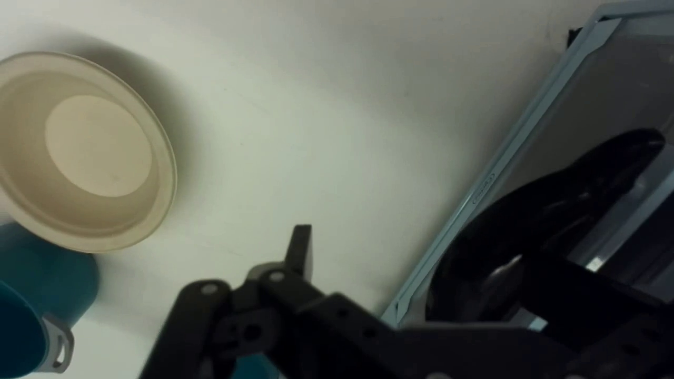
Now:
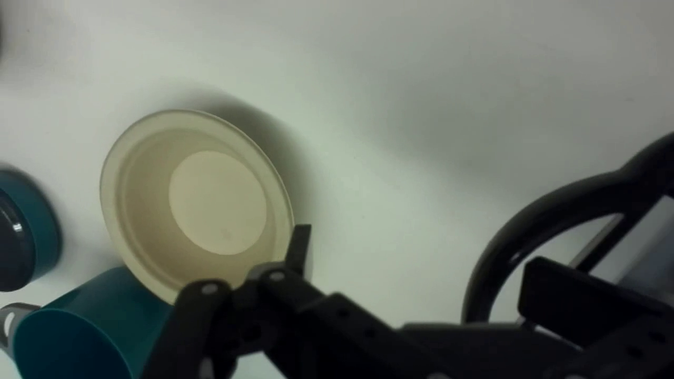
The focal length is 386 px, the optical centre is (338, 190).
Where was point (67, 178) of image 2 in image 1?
out of view
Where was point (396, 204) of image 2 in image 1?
[272, 134]
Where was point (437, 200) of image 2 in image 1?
[307, 127]
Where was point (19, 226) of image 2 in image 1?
out of view
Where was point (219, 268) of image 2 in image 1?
[111, 209]
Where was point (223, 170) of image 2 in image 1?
[102, 113]
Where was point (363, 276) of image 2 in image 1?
[251, 202]
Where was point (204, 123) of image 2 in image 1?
[71, 64]
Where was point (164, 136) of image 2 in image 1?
[30, 80]
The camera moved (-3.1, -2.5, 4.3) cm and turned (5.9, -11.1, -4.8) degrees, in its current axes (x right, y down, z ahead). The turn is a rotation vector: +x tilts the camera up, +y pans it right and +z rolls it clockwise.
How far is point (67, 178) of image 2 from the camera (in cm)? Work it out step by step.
Match in image 1: out of view, so can't triangulate
Depth ≈ 34.9 cm
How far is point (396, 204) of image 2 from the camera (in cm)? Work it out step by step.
Match in image 1: (272, 134)
Lens distortion: small
Without the rotation = (272, 134) rotated by (-5.9, 11.1, 4.8) degrees = (351, 173)
Shift in x = 351 − 396 = -45 px
Pixels from centre = 351 − 338 = 13 px
Depth = (focal length × move right − pixels from centre × move ahead) ÷ shift = (386 × (-3.1) − 13 × 4.3) ÷ (-45) = (-1196.6 − 55.9) ÷ (-45) = -1252.5 ÷ (-45) = 27.8 cm
